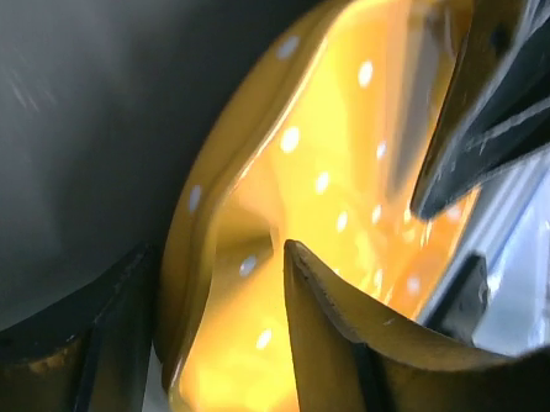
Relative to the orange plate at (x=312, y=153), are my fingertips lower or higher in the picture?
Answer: In the picture, the fingertips appear lower than the orange plate at (x=312, y=153).
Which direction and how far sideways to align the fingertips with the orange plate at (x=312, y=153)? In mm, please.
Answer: About 31 millimeters right, I think.
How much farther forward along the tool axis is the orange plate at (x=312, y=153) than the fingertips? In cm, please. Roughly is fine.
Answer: 3 centimeters more.
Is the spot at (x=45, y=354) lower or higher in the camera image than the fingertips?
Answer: The spot at (x=45, y=354) is lower in the camera image.
